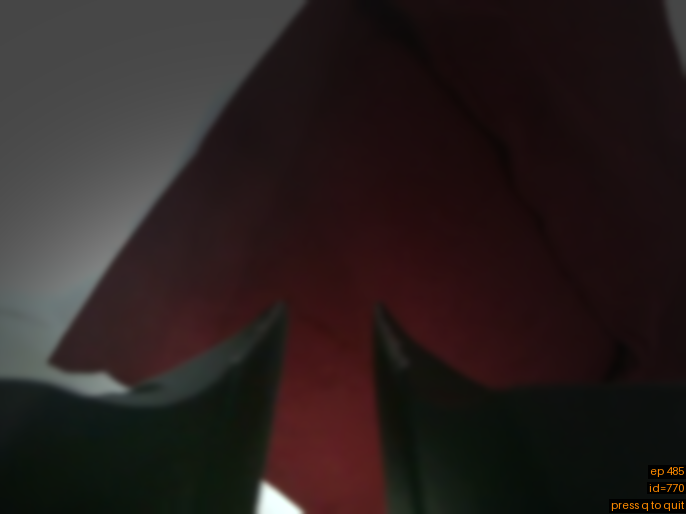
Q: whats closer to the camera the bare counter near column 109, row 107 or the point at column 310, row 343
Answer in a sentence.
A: The bare counter near column 109, row 107 is nearer.
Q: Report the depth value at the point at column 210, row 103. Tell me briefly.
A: About 0.183 meters from the camera.
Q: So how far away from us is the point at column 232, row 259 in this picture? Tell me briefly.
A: About 0.208 meters from the camera.
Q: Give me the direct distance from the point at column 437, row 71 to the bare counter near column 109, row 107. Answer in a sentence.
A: That's roughly 0.148 meters.
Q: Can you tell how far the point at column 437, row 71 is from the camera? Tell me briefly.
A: Somewhere near 0.201 meters.
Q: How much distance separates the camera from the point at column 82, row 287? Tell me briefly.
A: Around 0.200 meters.
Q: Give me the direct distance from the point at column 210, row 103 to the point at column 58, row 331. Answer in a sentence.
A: I'd say 0.133 meters.
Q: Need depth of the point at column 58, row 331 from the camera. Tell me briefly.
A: 0.204 meters or so.
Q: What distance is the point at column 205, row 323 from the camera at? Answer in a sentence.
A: It's 0.216 meters away.
